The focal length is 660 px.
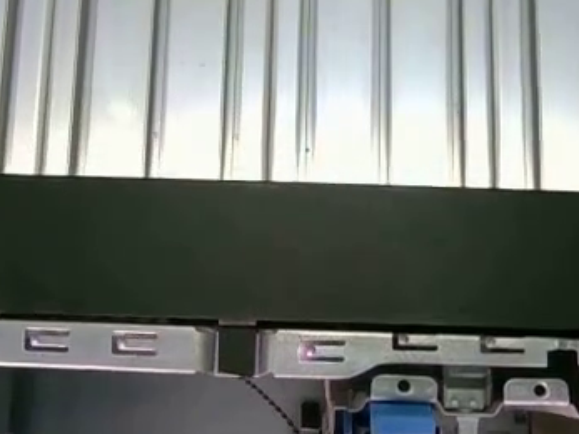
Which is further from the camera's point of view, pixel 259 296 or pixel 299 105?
pixel 299 105

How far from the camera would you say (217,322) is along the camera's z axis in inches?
6.45

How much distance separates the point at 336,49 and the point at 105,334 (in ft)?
0.806

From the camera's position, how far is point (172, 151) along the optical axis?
359mm

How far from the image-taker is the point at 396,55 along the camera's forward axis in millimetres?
365

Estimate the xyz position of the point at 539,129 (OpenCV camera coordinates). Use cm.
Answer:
(13.4, -4.7, 35.2)

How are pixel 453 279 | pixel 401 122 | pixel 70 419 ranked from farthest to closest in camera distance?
pixel 401 122 > pixel 70 419 > pixel 453 279

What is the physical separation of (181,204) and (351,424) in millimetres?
75

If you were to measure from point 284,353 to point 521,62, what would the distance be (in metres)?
0.263

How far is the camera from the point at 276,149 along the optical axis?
35.7 cm

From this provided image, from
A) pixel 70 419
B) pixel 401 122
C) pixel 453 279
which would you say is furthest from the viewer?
pixel 401 122

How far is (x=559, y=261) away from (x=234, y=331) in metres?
0.082

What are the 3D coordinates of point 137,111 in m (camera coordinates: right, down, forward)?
(-0.081, -0.056, 0.364)

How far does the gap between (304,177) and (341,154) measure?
0.076 feet

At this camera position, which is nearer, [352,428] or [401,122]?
[352,428]

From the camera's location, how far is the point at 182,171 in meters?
0.356

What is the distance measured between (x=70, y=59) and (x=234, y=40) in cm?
8.9

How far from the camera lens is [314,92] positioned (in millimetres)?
362

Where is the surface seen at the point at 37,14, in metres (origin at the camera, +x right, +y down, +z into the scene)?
(-0.137, -0.110, 0.379)

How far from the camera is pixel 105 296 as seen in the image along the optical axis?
163 millimetres

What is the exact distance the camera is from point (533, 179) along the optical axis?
34.7 centimetres

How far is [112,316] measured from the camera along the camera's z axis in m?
0.163

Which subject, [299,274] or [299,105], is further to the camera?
[299,105]
